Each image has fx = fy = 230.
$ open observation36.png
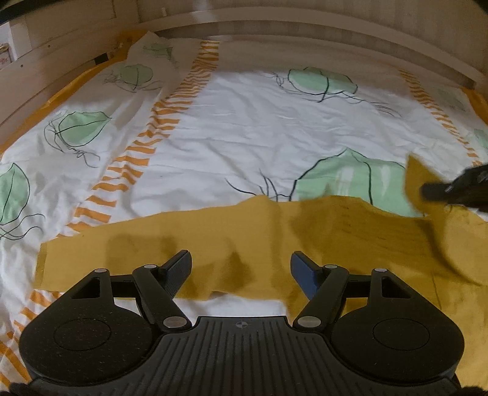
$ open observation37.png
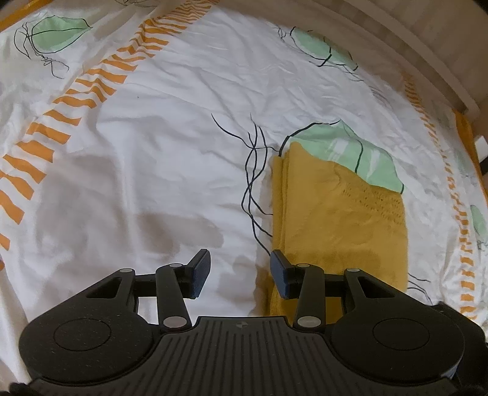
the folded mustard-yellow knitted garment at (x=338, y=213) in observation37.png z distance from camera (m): 0.233
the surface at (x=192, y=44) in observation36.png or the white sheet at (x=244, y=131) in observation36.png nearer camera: white sheet at (x=244, y=131) in observation36.png
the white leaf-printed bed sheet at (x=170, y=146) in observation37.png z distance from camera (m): 0.231
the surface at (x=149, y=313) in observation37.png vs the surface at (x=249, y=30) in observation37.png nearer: surface at (x=149, y=313) in observation37.png
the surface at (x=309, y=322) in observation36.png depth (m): 0.061
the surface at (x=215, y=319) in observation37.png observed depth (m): 0.061
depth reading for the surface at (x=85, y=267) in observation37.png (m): 0.154
